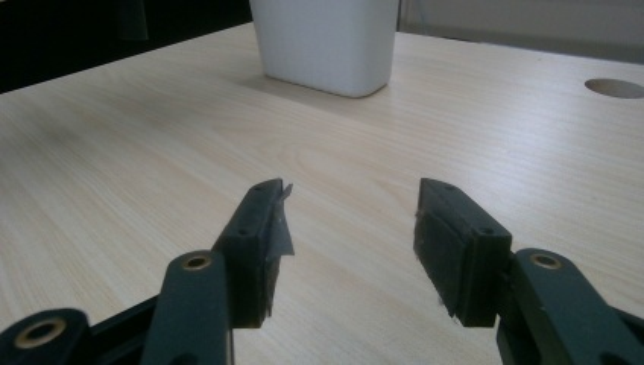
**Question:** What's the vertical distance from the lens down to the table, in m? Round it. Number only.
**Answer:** 0.14

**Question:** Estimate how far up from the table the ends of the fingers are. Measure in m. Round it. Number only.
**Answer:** 0.06

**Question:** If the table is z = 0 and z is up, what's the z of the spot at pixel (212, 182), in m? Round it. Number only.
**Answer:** 0.00

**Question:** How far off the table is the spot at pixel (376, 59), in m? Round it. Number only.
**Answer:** 0.03

